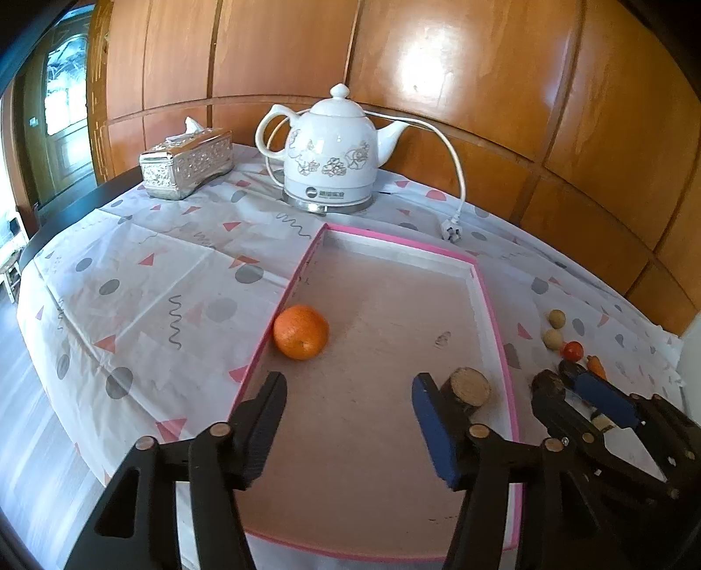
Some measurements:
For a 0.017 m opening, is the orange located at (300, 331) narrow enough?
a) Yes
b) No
b)

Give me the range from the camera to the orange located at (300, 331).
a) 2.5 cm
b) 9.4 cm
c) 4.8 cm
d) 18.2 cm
d)

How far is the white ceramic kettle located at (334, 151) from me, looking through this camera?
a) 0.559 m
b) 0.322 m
b)

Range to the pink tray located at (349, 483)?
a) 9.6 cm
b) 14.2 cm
b)

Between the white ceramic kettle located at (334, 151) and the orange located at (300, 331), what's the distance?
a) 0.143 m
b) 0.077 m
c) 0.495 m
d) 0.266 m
d)

